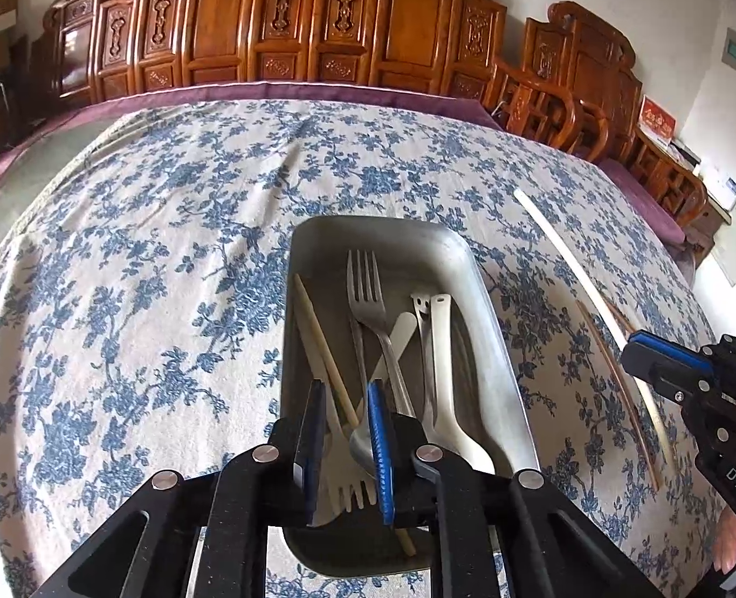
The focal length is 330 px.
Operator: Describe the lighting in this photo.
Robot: Soft daylight lights the scene, with the left side of the cloth brighter than the right.
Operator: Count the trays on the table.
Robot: One
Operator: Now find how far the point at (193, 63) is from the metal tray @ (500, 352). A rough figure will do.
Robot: My estimate is 135 cm.
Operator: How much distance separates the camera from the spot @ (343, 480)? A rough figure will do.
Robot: About 15 cm from the camera.
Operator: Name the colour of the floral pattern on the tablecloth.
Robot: Blue
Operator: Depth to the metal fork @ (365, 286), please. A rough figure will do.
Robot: The depth is 24 cm.
